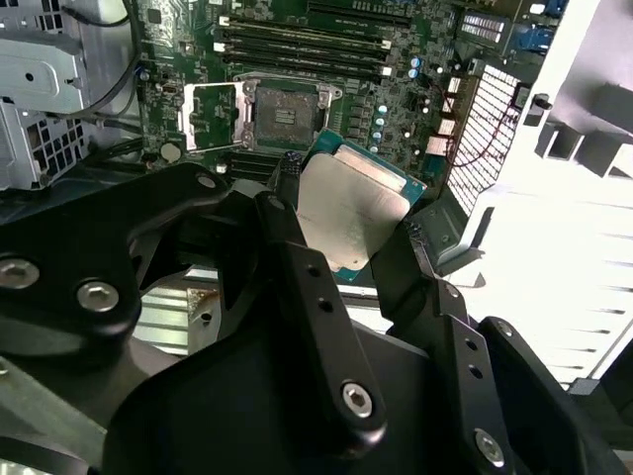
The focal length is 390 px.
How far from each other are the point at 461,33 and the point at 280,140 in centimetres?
18.8

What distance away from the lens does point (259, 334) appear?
7.5 centimetres

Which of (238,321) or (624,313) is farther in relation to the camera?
(624,313)

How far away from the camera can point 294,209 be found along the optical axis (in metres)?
0.11

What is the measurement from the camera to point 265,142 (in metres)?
0.40

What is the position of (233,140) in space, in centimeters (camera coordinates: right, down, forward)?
(-8.0, -9.4, 38.6)

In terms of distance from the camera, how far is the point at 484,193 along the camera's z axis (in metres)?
0.28

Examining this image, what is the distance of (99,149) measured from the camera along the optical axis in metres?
0.42

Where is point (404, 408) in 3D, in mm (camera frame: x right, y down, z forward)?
(17, 32, 73)

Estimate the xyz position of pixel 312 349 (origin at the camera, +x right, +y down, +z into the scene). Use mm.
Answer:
(0, 20, 67)

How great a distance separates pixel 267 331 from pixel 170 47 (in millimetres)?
355

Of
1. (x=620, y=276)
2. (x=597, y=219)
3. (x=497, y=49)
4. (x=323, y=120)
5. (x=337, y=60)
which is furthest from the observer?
(x=620, y=276)

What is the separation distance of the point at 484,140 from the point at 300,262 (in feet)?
0.86

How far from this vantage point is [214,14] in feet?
1.11

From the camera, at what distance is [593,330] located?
22.51 inches

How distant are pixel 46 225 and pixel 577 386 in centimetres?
77.9

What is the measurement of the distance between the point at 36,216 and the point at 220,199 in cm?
4.2

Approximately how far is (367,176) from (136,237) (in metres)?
0.08

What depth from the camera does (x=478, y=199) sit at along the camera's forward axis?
0.28 m

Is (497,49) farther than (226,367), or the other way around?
(497,49)

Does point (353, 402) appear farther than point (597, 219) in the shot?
No

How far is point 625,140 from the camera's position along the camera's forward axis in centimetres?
37.9

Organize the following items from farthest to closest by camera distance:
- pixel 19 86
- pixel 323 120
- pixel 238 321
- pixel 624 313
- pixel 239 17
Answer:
1. pixel 624 313
2. pixel 323 120
3. pixel 239 17
4. pixel 19 86
5. pixel 238 321
